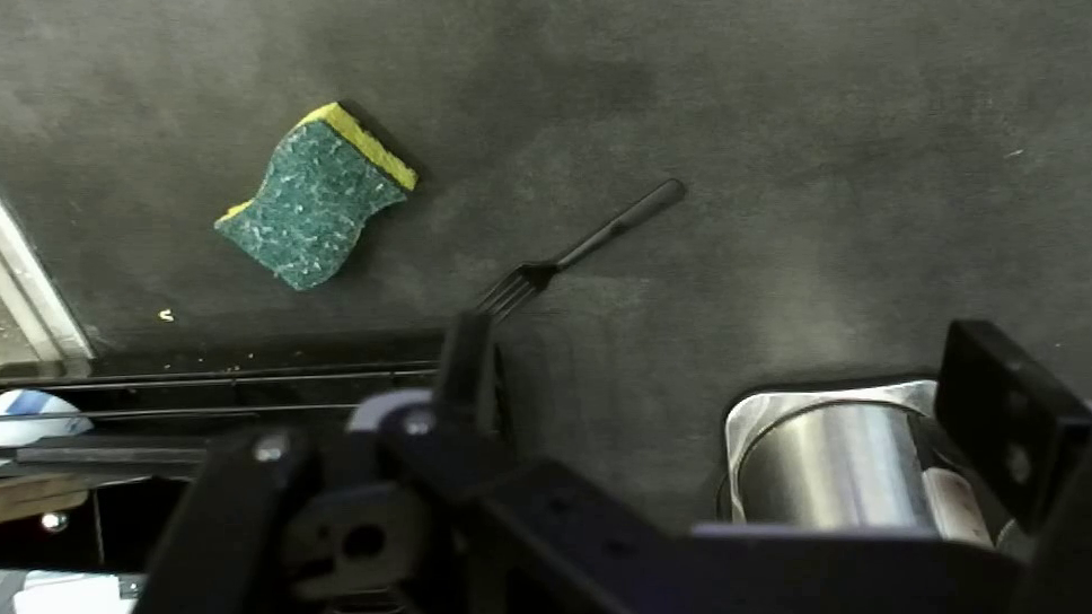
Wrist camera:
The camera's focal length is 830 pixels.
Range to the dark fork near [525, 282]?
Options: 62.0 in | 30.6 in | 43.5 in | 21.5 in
21.5 in

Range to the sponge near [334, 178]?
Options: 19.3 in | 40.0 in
19.3 in

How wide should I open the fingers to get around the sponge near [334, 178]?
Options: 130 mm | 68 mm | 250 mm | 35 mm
68 mm

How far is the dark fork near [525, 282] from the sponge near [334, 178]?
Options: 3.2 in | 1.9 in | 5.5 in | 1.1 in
5.5 in

